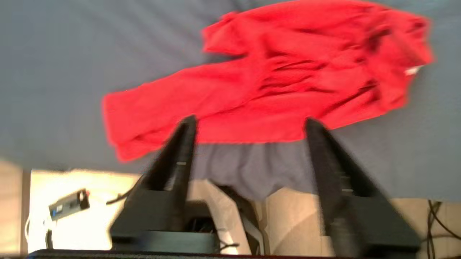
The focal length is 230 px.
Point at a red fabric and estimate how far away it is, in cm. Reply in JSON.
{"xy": [327, 51], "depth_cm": 34.0}
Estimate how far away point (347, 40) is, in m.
0.343
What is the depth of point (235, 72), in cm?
37.3
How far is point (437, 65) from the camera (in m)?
0.320
